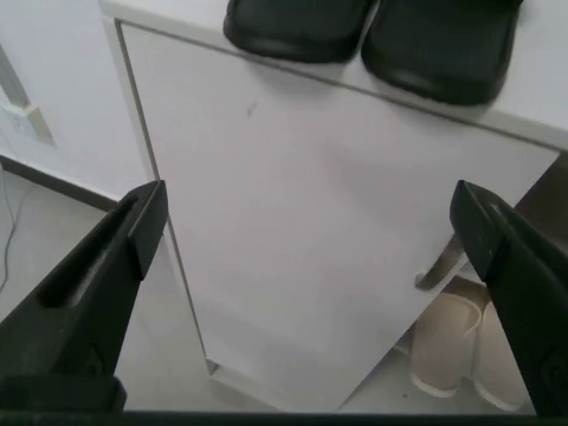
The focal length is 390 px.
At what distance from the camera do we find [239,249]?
390 millimetres

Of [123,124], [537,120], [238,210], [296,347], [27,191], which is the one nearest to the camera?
[537,120]

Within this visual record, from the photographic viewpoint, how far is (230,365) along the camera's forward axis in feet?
2.452

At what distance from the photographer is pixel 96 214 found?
1.077 m

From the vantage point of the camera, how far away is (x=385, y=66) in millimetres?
194

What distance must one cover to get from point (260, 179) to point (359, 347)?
26.5 centimetres

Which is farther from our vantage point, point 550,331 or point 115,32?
point 115,32

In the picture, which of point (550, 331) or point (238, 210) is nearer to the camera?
point (550, 331)

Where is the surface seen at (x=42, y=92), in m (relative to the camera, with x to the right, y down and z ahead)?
(-0.522, -0.260, 0.829)

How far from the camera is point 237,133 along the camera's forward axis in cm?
27.2

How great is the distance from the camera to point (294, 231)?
1.096 feet

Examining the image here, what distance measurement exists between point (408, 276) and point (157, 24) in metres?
0.262

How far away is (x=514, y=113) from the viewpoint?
0.199m

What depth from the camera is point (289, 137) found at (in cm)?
25.9

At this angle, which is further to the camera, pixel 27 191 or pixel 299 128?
pixel 27 191

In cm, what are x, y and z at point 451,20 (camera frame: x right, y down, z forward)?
(9.5, -11.0, 21.7)

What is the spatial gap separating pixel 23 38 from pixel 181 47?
0.703 metres

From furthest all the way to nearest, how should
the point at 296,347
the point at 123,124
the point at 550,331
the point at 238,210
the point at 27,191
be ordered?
the point at 27,191, the point at 123,124, the point at 296,347, the point at 238,210, the point at 550,331

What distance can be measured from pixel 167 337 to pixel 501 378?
707 millimetres

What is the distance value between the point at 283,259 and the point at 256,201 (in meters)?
0.078

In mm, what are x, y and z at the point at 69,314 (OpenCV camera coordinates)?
(-42, 20, 75)

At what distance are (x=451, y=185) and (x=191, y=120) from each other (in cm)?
18.3

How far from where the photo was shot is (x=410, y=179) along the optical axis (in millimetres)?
249
